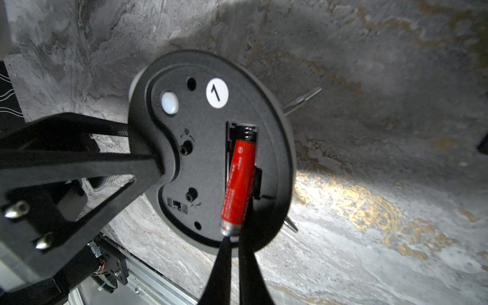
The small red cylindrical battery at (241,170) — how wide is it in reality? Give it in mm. 13
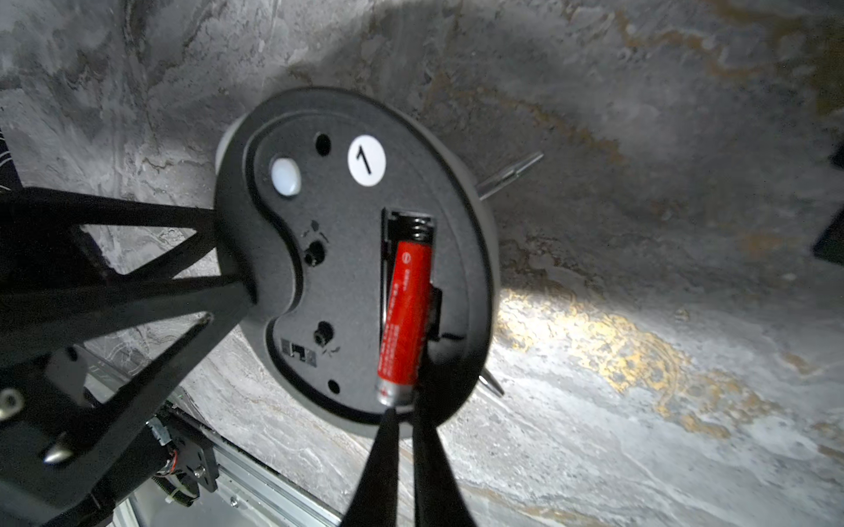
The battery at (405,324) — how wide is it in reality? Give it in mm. 13
